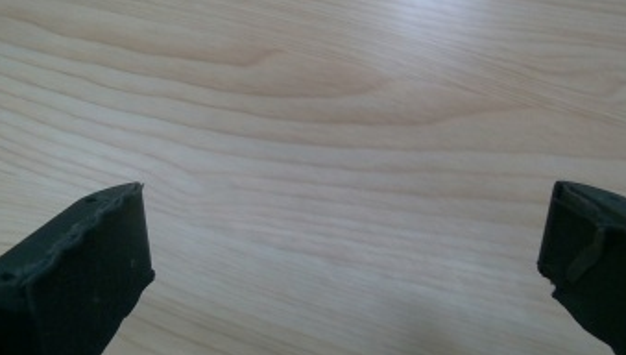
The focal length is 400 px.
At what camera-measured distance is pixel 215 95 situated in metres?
0.16

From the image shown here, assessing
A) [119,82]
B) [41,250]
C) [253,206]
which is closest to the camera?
[41,250]

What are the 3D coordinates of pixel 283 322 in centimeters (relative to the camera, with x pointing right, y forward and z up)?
(-0.9, 12.6, -4.5)

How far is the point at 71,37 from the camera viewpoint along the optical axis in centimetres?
17.5

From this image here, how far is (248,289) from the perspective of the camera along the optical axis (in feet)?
0.43

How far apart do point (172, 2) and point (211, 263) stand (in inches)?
5.02

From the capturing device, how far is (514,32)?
7.34 inches

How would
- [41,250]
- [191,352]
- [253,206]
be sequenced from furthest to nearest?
[253,206] → [191,352] → [41,250]

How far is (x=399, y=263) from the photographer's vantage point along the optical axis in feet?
0.45

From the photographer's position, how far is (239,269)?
13.3cm

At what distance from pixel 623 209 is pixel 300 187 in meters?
0.10

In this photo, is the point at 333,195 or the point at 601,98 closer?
the point at 333,195

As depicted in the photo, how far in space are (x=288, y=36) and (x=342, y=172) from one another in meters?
0.07

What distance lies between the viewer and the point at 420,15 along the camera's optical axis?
0.19 metres

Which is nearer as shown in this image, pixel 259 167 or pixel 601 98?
pixel 259 167

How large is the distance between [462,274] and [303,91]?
0.09 meters

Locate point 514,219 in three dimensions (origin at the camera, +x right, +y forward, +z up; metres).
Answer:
(0.072, 0.144, -0.015)

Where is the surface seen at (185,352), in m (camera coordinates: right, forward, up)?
(-0.038, 0.121, -0.052)

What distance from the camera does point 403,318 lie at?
0.13m

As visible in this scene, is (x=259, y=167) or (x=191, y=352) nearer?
(x=191, y=352)

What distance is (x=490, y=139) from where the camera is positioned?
0.16 m

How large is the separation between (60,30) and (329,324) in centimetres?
17.0

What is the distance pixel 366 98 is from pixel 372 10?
0.05 m
